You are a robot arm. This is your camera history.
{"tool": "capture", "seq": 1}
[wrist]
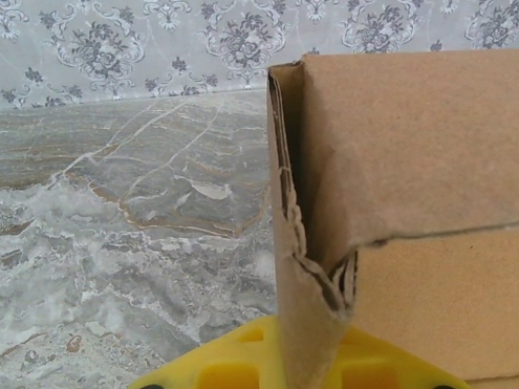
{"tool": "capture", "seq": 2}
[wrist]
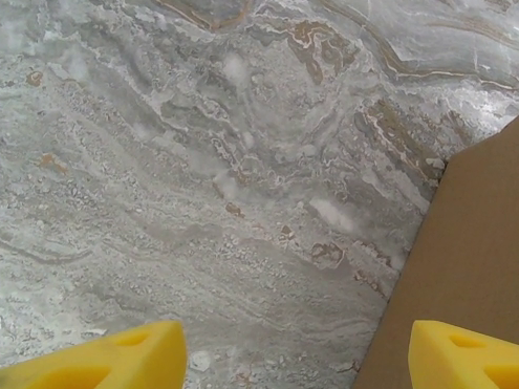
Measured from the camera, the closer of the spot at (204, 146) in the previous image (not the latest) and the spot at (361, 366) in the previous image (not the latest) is the spot at (361, 366) in the previous image (not the latest).
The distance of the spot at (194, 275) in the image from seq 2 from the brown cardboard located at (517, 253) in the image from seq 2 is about 160 mm.
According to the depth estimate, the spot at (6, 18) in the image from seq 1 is 306 mm from the camera.
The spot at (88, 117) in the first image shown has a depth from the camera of 334 mm.
